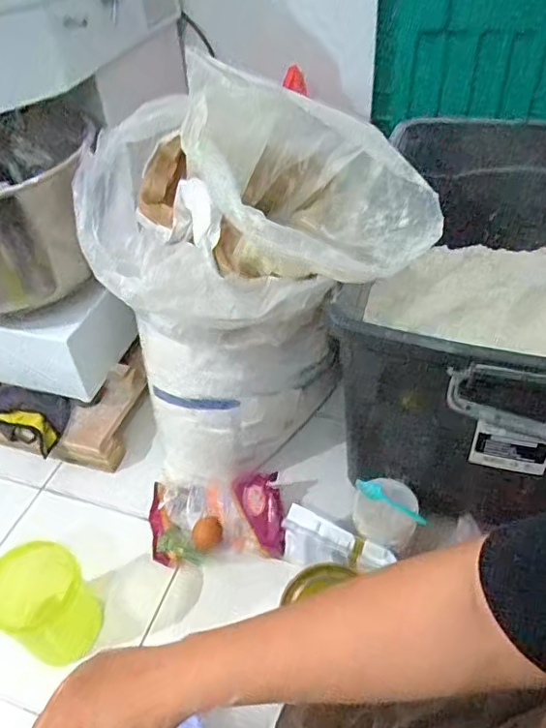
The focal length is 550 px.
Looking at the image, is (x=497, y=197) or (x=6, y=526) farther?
(x=497, y=197)

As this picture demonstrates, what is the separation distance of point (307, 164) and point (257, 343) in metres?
0.243

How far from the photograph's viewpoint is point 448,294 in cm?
96.6

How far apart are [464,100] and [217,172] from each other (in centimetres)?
65.2

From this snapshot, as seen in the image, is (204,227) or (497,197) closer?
(204,227)

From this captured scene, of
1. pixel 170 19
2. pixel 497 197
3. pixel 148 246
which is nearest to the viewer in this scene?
pixel 148 246

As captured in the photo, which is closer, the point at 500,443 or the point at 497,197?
the point at 500,443

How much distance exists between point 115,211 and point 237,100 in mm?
189

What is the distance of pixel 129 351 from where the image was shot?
103.5 centimetres

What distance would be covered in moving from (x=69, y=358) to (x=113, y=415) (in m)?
0.139

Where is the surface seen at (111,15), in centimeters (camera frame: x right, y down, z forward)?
(-24.5, -52.8, 83.6)

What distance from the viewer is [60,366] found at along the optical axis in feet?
3.068

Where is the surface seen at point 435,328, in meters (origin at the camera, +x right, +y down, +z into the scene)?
(0.286, -0.062, 0.973)

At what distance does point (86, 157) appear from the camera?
62.9 cm

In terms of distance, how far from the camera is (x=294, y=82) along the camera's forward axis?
0.913 m

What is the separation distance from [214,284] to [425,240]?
0.799 feet

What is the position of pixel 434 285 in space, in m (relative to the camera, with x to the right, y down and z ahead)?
(0.283, -0.139, 0.969)

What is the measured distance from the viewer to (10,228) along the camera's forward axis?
82.8 centimetres

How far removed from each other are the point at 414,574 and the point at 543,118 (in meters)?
1.011

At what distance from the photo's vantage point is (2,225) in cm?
81.6

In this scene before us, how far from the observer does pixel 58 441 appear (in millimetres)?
964

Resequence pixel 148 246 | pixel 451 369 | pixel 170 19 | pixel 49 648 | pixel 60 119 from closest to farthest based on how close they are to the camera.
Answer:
pixel 451 369 < pixel 148 246 < pixel 49 648 < pixel 60 119 < pixel 170 19

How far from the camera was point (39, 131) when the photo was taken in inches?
36.73
